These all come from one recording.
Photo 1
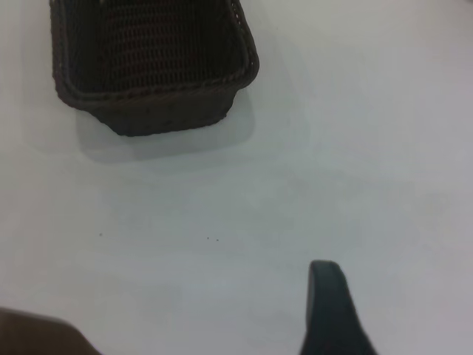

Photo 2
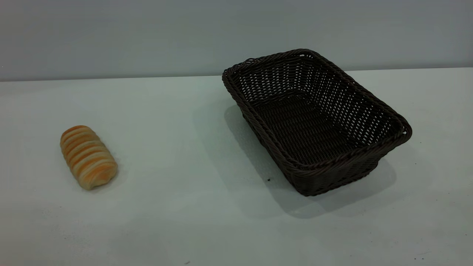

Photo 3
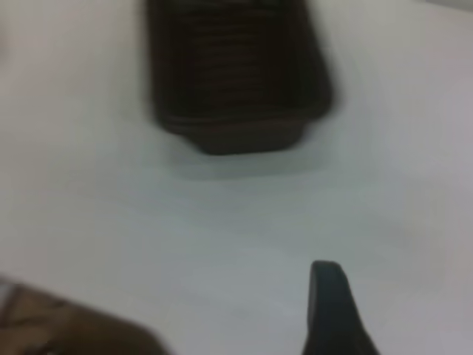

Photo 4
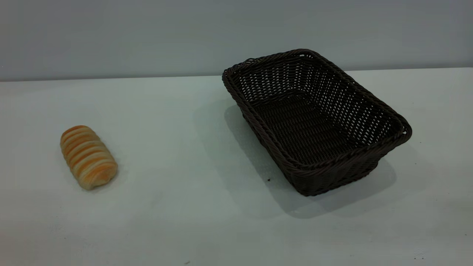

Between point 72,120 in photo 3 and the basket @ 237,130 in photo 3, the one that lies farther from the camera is point 72,120 in photo 3.
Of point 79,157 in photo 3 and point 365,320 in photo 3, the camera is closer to point 365,320 in photo 3.
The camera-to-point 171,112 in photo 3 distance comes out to 450mm.
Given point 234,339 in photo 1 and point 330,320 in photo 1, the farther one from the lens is point 234,339 in photo 1.
